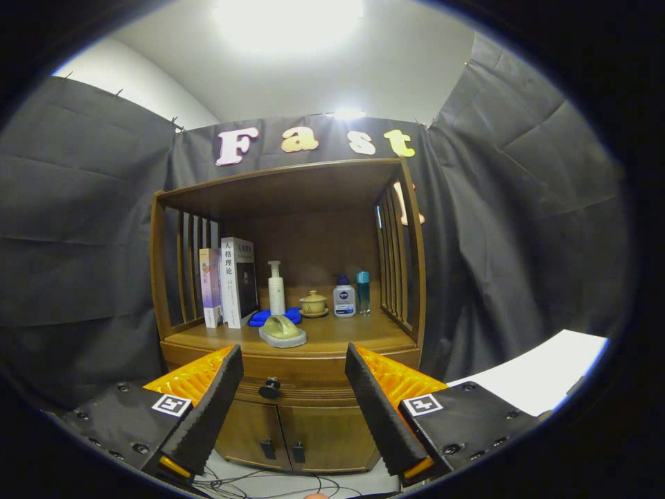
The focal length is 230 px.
distance camera the yellow-green sponge at (282, 330)
Use millimetres. Return JSON. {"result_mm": 397}
Work out how much farther the point at (438, 373) lies from the camera than the closed drawer at (295, 384) does. Use millimetres. Return JSON. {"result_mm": 700}
I want to know how far the bench at (349, 336) is from the camera. Use millimetres. Return JSON. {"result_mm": 445}
How far away does the point at (475, 275) sit from the point where this was shot, in millimetres? Return JSON. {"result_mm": 907}
Depth to the point at (411, 245), please. Use millimetres. Return JSON. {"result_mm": 386}
Compute the norm of the vector from the yellow-green sponge at (282, 330) to the closed drawer at (295, 384). Use millimetres. Return JSON. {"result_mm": 125}
